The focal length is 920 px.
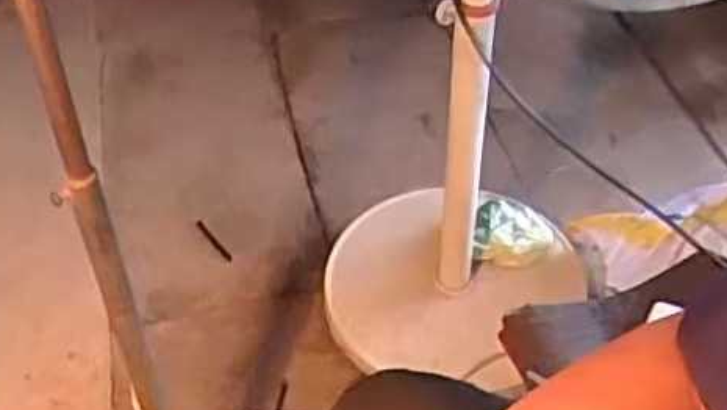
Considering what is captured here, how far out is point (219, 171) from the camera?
1.402 metres

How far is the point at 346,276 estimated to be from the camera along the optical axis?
1157 millimetres

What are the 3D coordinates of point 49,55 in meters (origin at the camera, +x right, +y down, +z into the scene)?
(-0.173, -0.082, 0.498)

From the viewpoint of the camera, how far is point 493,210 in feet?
3.935

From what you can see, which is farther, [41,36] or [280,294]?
[280,294]

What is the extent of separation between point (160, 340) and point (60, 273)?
0.577 ft

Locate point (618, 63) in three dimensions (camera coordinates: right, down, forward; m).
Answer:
(0.390, -0.217, 1.435)

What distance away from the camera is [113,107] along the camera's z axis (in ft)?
4.942

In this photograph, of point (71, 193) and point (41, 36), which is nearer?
point (41, 36)

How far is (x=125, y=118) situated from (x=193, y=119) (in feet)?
0.395

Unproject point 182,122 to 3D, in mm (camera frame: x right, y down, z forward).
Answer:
(-292, -132, 1472)

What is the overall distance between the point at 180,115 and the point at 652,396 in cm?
115.9

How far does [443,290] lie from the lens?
1.147 metres

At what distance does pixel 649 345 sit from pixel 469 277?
0.689m

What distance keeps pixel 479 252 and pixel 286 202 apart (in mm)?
348

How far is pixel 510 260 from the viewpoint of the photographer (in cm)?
116.7

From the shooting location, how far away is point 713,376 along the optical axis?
0.402 m

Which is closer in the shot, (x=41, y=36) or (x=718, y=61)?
(x=41, y=36)

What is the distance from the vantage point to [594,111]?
4.573 ft

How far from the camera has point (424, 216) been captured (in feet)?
4.066

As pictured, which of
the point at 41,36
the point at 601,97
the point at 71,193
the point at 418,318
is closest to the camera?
the point at 41,36

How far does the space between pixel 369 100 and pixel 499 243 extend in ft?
1.265

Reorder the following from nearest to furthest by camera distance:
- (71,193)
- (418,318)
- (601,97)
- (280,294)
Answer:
1. (71,193)
2. (418,318)
3. (280,294)
4. (601,97)
